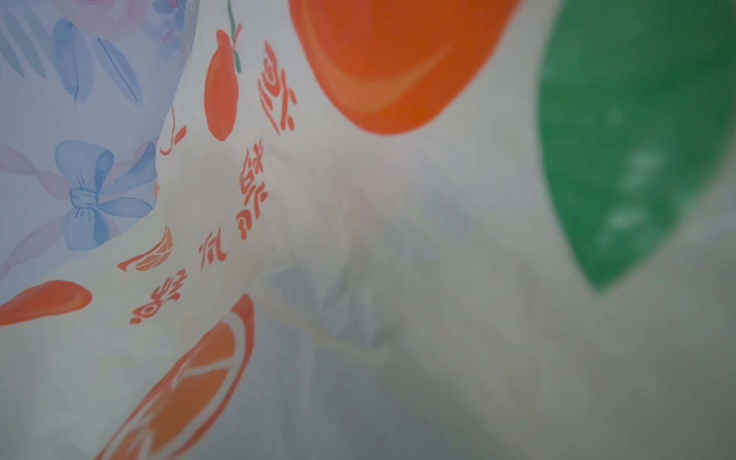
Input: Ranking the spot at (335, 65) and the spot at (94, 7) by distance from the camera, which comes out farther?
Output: The spot at (94, 7).
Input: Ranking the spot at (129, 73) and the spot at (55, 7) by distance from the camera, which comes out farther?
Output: The spot at (129, 73).
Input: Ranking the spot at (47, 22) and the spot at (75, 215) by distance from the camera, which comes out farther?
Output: The spot at (75, 215).
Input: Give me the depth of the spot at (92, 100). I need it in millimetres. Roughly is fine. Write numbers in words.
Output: Three hundred fifty-eight millimetres.
